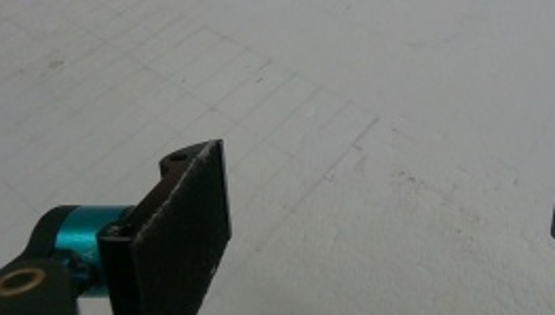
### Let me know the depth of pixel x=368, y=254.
~19.5 cm

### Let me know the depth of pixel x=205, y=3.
~32.5 cm

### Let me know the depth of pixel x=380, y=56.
~27.1 cm

